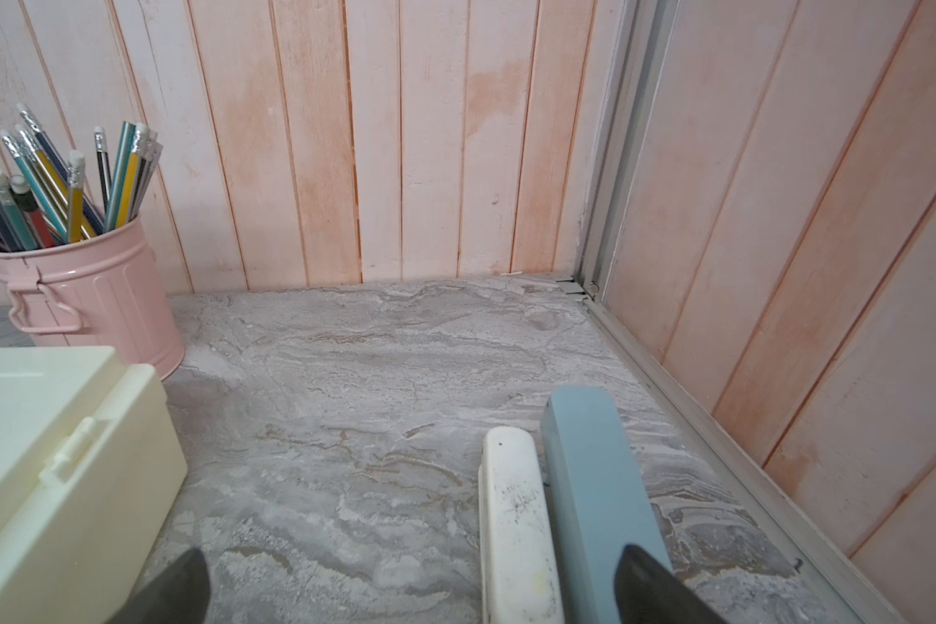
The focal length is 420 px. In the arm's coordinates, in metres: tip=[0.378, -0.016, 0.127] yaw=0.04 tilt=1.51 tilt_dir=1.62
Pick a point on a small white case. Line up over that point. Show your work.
Small white case: pixel (521, 548)
Where the gripper would land: below the image
Gap right in the image ≈ 0.043 m
Gap up in the image ≈ 0.061 m
Image right, in the arm's axes = (cos(yaw), sin(yaw)) = (cos(0.04), sin(0.04)) = (0.999, 0.040)
Image up, in the arm's axes = (-sin(yaw), cos(yaw)) = (-0.040, 0.999)
Move = gap right * image right + gap up * image up = 0.043 * (0.999, 0.040) + 0.061 * (-0.040, 0.999) = (0.041, 0.063) m
Goal = tip + move = (0.378, -0.016) + (0.041, 0.063) = (0.419, 0.047) m
Distance to move = sqrt(0.041^2 + 0.063^2) = 0.075 m
Lined up already (within 0.02 m)? 0.075 >= 0.02, so no
